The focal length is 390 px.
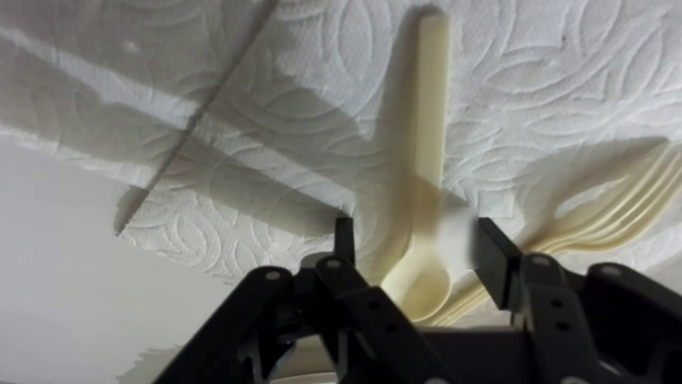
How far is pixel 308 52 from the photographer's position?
11.6 centimetres

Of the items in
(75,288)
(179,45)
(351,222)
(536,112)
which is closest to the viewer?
(179,45)

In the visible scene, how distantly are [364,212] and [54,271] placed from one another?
142 millimetres

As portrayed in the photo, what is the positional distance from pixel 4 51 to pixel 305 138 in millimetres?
89

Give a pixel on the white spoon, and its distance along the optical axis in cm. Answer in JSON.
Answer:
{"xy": [431, 106], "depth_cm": 13.0}

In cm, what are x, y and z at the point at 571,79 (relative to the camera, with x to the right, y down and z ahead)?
(7.4, -3.8, 12.7)

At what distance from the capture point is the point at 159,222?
156mm

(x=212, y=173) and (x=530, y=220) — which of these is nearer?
(x=212, y=173)

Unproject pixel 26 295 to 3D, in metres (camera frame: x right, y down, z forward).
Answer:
(-0.151, 0.048, 0.185)

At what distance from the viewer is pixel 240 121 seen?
5.10 inches

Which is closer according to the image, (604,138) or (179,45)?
(179,45)

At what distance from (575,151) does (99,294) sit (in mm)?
218

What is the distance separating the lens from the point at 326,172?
0.475 ft

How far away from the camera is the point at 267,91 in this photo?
12.3cm

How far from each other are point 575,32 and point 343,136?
7.8cm

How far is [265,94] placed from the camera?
0.406 feet

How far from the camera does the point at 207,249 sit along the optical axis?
16.8 centimetres

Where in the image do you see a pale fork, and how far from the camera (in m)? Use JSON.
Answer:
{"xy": [591, 232], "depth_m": 0.169}

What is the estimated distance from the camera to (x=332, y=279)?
0.380 feet
